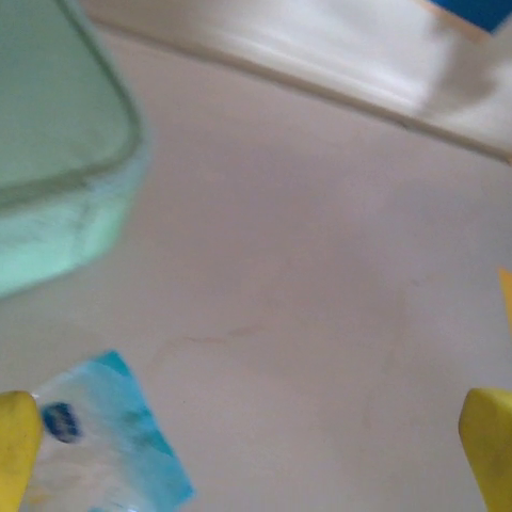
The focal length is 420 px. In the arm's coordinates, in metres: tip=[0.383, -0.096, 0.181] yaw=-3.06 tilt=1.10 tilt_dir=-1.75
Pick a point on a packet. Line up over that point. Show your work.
Packet: at (102, 449)
Spot straight below the gripper: (108, 479)
Error right in the picture ~ -0.005 m
Error up in the picture ~ 0.013 m
Picture right, in the arm's axes = (cos(yaw), sin(yaw)) = (cos(-3.06), sin(-3.06)) = (-0.997, -0.082)
Picture up, in the arm's axes = (-sin(yaw), cos(yaw)) = (0.082, -0.997)
Move = error right * picture right + error up * picture up = -0.005 * (-0.997, -0.082) + 0.013 * (0.082, -0.997) = (0.006, -0.013) m
New position = tip + move = (0.383, -0.096) + (0.006, -0.013) = (0.389, -0.109) m
Length of the move = sqrt(0.006**2 + (-0.013)**2) = 0.014 m
Lined up before moving (within 0.02 m)? 0.014 < 0.02, so yes
